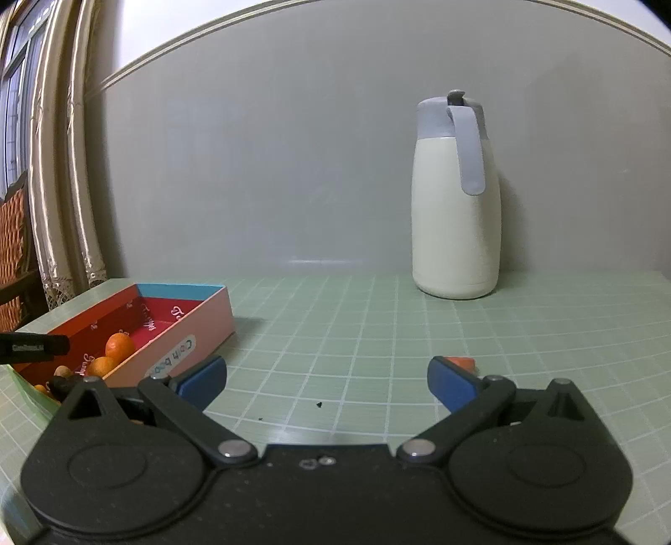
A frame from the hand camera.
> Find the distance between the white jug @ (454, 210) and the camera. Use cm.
34.8 centimetres
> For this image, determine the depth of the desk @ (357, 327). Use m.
0.351 metres
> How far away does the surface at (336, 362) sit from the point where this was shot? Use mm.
290 millimetres
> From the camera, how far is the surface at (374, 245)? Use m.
0.530 metres
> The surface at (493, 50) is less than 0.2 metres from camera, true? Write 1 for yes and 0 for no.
0
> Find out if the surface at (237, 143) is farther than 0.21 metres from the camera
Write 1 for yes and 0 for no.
1
